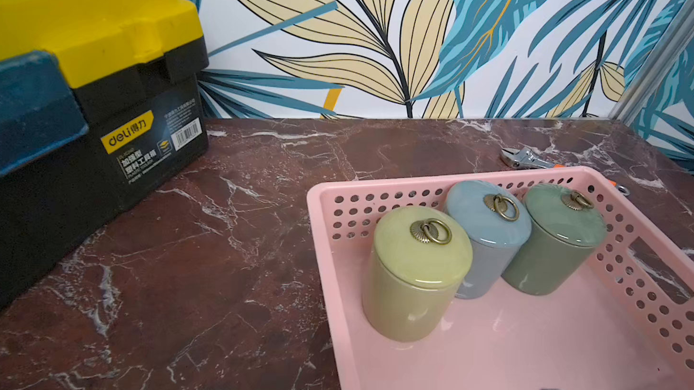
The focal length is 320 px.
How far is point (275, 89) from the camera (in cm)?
49.2
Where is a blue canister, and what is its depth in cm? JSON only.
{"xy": [483, 207], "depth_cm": 28.2}
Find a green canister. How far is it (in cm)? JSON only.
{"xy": [568, 225], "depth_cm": 29.3}
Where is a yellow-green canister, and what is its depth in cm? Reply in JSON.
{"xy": [419, 265], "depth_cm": 23.0}
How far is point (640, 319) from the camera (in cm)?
33.7
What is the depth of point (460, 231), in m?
0.26
